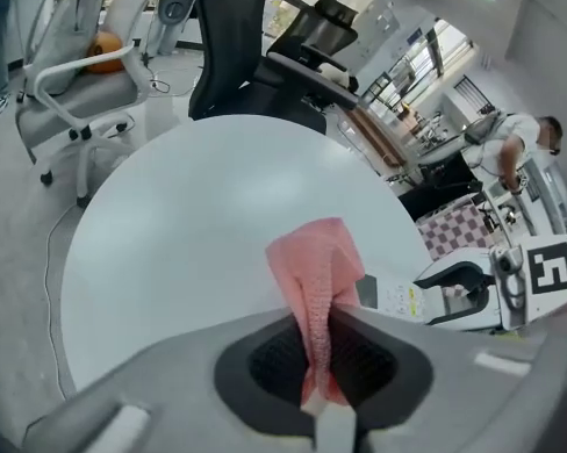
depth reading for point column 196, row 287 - 12.5 cm.
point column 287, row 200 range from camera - 19.4 cm.
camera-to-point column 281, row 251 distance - 10.5 cm.
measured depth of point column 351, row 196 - 25.0 cm.
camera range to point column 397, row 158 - 248.2 cm.
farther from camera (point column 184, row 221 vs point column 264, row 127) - Point column 264, row 127.
